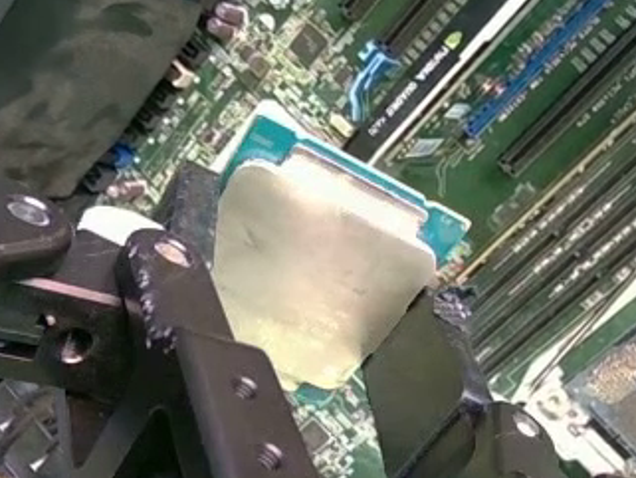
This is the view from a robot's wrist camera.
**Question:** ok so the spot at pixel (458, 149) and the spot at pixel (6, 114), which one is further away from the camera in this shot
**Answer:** the spot at pixel (458, 149)

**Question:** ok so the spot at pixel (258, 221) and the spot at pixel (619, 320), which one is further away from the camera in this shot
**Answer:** the spot at pixel (619, 320)

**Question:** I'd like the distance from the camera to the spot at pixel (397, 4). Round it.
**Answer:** 29 centimeters

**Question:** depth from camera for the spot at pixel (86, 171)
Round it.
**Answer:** 32 centimeters

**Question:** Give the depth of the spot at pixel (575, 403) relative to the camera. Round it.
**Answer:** 29 centimeters

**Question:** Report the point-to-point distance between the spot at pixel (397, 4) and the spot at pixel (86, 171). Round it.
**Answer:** 14 centimeters

